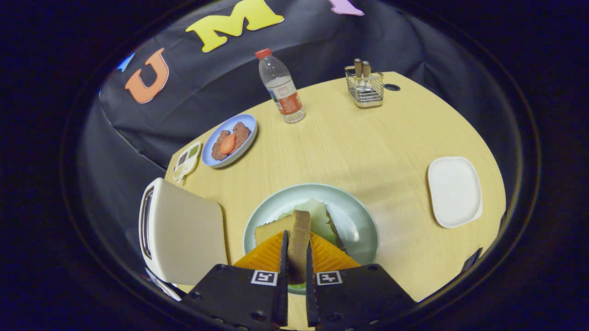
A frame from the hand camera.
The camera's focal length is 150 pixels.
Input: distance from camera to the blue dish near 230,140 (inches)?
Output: roughly 14.8 in
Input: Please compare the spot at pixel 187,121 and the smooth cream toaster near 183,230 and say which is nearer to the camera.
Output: the smooth cream toaster near 183,230
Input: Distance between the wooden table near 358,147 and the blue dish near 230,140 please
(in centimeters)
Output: roughly 32.7 cm
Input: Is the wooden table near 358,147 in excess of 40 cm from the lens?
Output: no
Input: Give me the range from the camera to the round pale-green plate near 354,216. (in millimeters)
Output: roughly 193 mm
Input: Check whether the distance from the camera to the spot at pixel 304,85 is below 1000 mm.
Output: yes
